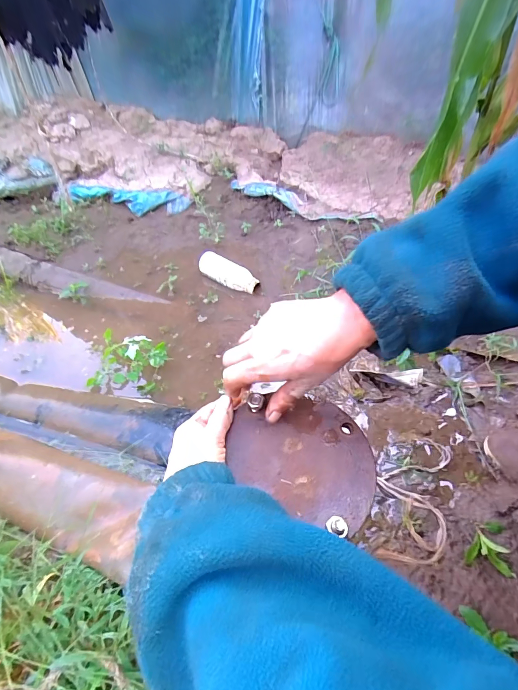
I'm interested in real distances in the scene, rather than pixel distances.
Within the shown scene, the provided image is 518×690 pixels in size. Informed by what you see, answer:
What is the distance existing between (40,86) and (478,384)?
7.149 ft

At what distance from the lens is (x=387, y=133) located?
1446 millimetres

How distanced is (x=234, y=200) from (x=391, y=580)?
1318mm

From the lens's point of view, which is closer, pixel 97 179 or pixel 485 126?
pixel 485 126

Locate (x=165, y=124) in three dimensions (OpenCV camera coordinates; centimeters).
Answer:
(-45.9, -108.3, 170.3)

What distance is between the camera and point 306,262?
41.18 inches

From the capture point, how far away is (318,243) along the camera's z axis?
1071 mm

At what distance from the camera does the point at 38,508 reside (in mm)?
567

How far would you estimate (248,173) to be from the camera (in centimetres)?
137.8

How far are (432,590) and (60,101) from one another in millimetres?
2314

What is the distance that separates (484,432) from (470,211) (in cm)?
47.3

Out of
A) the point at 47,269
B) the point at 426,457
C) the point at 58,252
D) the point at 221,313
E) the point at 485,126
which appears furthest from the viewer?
the point at 58,252

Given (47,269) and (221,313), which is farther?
(47,269)

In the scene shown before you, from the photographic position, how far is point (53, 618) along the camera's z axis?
404 millimetres

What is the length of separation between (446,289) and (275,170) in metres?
1.376

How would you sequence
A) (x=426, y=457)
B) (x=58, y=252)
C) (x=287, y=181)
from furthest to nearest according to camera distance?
(x=287, y=181) → (x=58, y=252) → (x=426, y=457)

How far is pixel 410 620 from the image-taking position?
7.08 inches

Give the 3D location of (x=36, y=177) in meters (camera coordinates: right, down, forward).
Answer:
(-0.919, -0.693, 1.429)

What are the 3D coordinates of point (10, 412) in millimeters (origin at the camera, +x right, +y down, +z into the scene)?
(-530, 145, 740)

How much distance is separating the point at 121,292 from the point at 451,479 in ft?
3.033

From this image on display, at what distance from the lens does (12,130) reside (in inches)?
64.65

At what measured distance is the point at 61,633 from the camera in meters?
0.395

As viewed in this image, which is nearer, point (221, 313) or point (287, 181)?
point (221, 313)
